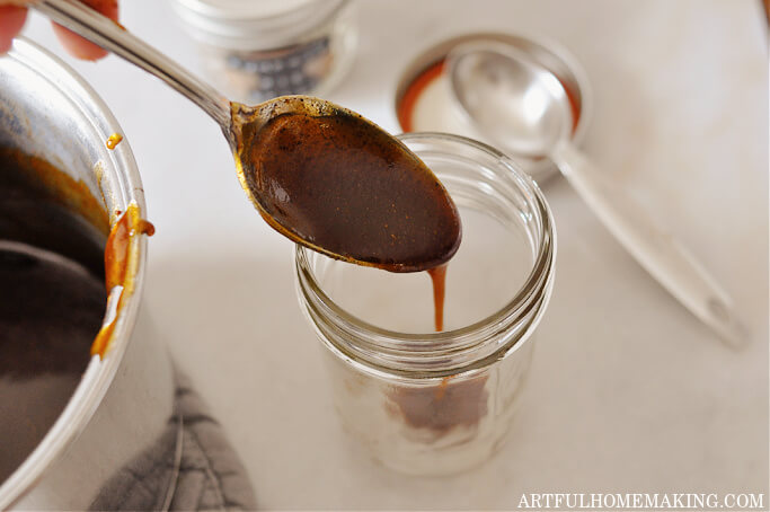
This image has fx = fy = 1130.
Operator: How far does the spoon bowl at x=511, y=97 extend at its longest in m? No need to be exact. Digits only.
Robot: 0.05
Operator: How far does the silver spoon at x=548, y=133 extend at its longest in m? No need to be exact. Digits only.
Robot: 0.14
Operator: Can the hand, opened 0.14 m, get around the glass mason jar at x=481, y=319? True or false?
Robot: True
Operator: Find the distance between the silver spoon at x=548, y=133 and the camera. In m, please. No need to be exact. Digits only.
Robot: 0.40
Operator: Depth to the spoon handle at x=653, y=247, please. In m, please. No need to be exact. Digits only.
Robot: 0.36
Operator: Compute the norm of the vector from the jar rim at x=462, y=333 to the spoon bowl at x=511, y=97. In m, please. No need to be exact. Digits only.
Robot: 0.15
